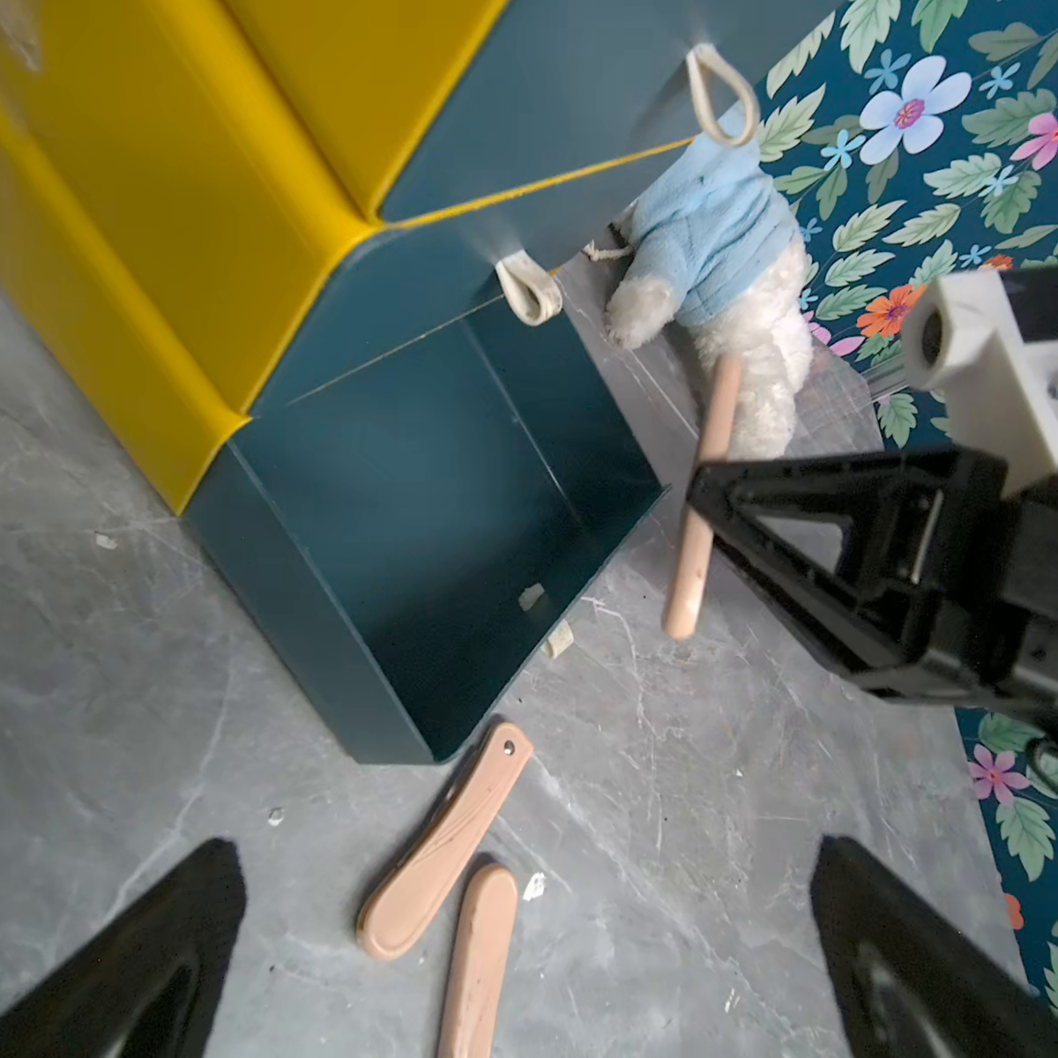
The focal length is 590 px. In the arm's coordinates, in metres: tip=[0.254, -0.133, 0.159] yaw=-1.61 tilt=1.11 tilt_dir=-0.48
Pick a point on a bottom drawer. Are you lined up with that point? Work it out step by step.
Bottom drawer: pixel (419, 494)
Where the gripper would land if lowered straight down: (250, 862)
Gap right in the picture ~ 0.043 m
Gap up in the picture ~ 0.145 m
Picture right, in the arm's axes = (cos(yaw), sin(yaw)) = (cos(-1.61), sin(-1.61)) = (-0.039, -0.999)
Picture up, in the arm's axes = (-sin(yaw), cos(yaw)) = (0.999, -0.039)
Move = gap right * picture right + gap up * picture up = 0.043 * (-0.039, -0.999) + 0.145 * (0.999, -0.039) = (0.143, -0.049) m
Target = tip + move = (0.254, -0.133) + (0.143, -0.049) = (0.397, -0.182) m
Length of the move = sqrt(0.143**2 + (-0.049)**2) = 0.151 m
Lined up (within 0.02 m)? 0.151 >= 0.02, so no
